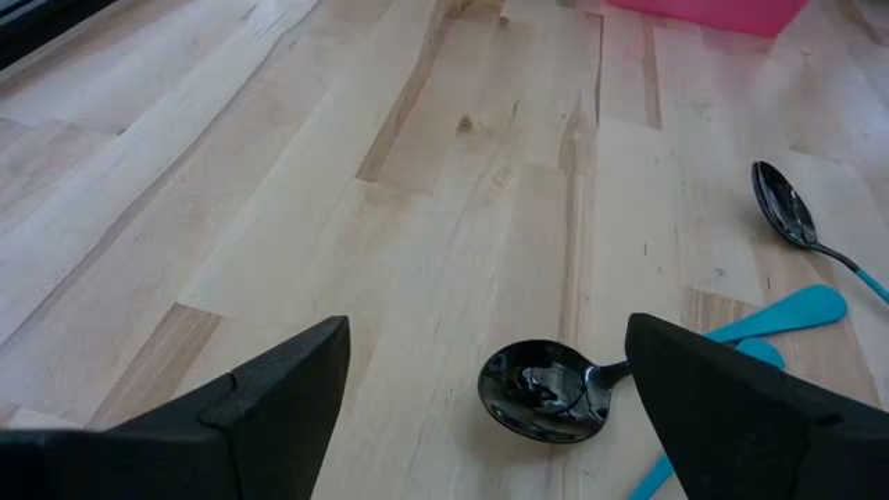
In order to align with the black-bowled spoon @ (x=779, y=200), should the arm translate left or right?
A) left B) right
B)
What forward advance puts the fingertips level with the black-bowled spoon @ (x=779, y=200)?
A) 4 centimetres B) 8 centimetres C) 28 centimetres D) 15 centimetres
D)
